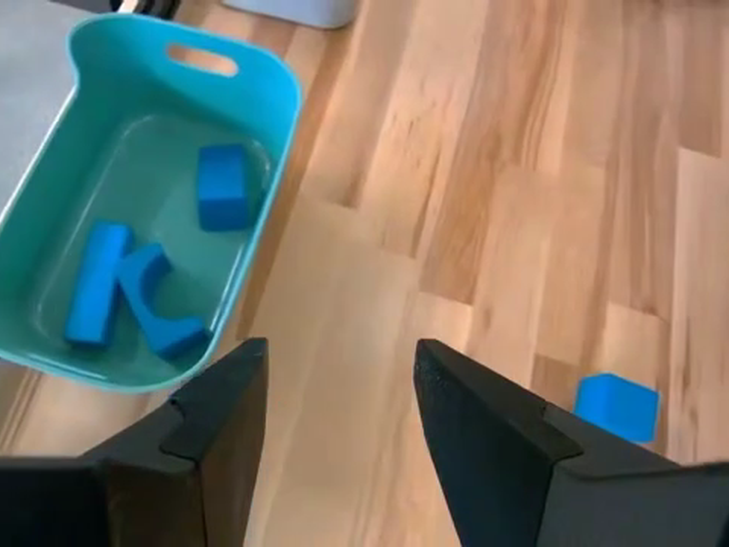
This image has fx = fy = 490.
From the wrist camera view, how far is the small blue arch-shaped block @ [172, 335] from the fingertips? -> ~18.4 centimeters
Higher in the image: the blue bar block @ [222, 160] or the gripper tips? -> the blue bar block @ [222, 160]
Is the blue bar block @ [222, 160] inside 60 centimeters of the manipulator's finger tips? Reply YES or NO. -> YES
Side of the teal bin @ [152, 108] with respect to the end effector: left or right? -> left
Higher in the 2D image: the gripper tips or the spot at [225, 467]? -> the gripper tips
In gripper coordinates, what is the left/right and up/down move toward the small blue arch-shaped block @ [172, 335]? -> left by 8.5 centimeters and down by 6.7 centimeters
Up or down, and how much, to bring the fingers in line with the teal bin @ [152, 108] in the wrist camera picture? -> up by 5.0 centimeters
